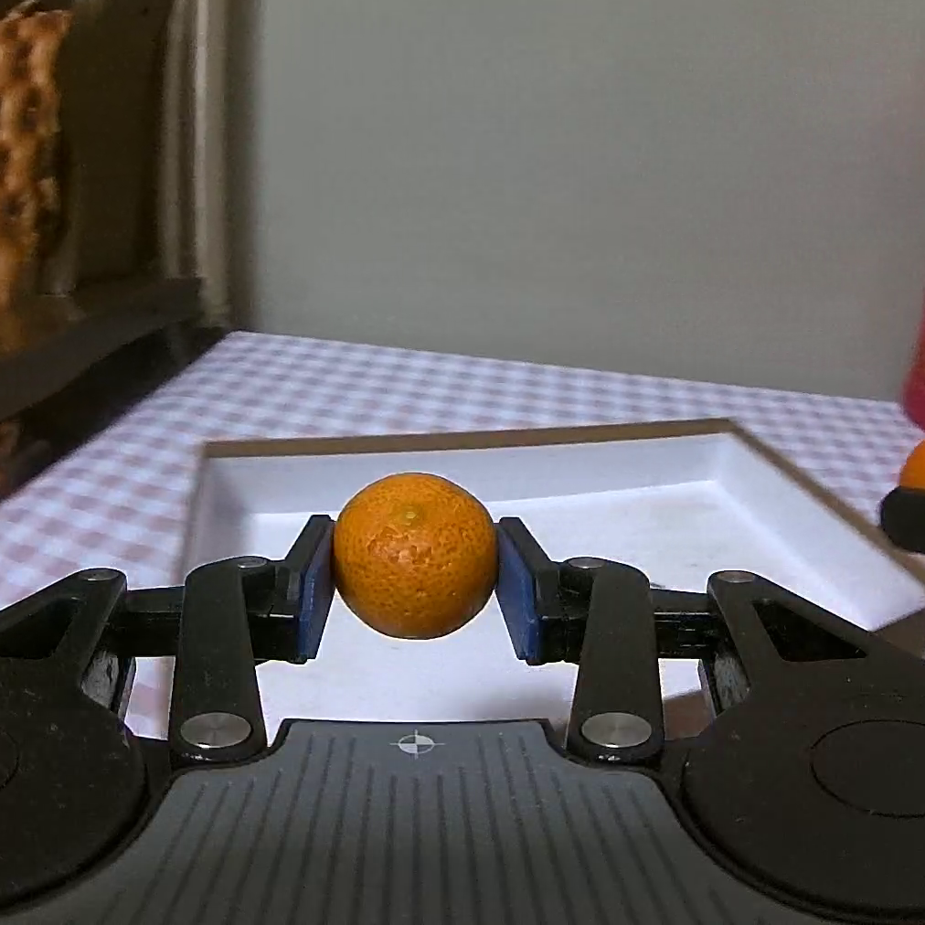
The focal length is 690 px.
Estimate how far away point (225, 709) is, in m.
0.07
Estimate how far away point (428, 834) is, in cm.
4.7
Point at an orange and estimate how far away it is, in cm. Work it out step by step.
Position in the image: (414, 547)
Edges: (414, 473), (414, 638)
Size in pixels = 638 − 473 = 165 px
True size ≈ 3.4 cm
Distance = focal length × true size / size in pixels = 690 × 3.4 / 165 = 14.2 cm
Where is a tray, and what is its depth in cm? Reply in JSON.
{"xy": [683, 502], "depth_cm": 39.9}
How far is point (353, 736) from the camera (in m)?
0.06
